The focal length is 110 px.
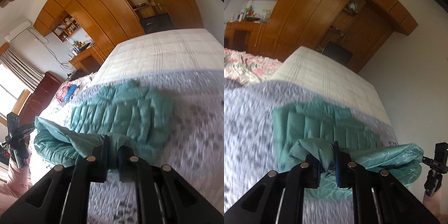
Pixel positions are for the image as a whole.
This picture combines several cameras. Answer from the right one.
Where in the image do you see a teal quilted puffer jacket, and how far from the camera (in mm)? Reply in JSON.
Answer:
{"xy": [327, 126], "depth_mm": 367}

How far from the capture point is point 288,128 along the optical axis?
0.929 ft

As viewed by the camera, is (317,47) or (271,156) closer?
(271,156)

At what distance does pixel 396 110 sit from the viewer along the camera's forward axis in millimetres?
1390

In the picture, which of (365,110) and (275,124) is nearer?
(275,124)

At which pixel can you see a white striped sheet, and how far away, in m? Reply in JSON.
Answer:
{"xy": [327, 72], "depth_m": 0.762}

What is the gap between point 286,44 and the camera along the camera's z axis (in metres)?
1.515

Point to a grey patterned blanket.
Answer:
[233,129]

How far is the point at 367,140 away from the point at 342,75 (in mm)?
650

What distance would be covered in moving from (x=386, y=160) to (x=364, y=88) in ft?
3.207

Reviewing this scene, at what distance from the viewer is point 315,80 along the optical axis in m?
0.597

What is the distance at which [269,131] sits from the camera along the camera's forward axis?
0.279 meters

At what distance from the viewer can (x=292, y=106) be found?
34.8 cm

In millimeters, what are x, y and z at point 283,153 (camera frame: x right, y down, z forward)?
(-136, 108, 237)

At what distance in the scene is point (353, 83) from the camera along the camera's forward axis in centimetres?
93.0

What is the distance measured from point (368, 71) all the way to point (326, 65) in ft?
6.249

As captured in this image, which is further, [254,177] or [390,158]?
[254,177]

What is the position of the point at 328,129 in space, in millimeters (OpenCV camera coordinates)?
(-27, 60, 357)

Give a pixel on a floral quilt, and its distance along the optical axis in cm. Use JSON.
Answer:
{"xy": [246, 67], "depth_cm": 69.5}

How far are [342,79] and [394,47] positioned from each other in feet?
6.528

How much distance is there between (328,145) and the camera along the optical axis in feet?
0.373
